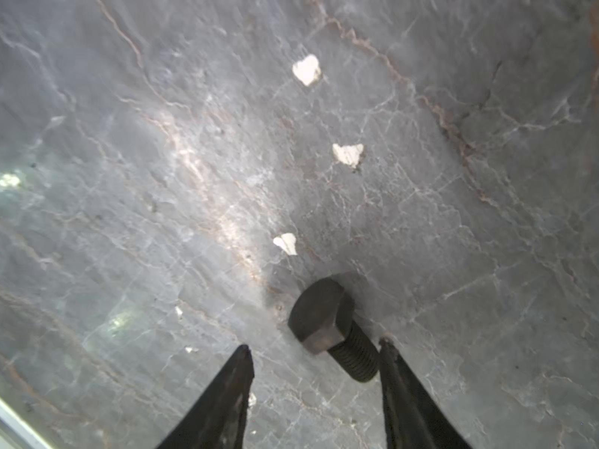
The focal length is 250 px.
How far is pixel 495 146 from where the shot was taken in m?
0.087

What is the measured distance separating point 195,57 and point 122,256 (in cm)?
8.1

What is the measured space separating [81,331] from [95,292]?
0.94 inches

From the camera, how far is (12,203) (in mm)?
107

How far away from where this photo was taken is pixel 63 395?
0.139 meters

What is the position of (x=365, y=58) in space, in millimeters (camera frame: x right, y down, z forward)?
(22, -51, 82)

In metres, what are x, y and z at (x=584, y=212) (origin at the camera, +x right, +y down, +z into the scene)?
(0.107, -0.004, 0.091)

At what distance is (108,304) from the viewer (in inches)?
4.70

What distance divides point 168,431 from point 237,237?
0.117 m

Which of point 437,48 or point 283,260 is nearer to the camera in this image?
point 437,48

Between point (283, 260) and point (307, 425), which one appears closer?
point (283, 260)

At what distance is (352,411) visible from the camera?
0.130m

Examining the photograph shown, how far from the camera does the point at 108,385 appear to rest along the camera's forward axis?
0.135 meters

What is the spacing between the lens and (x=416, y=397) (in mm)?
69

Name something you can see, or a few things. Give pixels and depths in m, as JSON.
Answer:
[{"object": "black hex bolt", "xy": [338, 338], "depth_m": 0.090}, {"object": "grey marbled table", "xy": [99, 194], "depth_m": 0.103}]

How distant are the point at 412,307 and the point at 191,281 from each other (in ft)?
0.316

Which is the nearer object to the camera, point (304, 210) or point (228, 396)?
point (228, 396)

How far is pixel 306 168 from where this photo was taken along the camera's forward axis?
9.4 cm
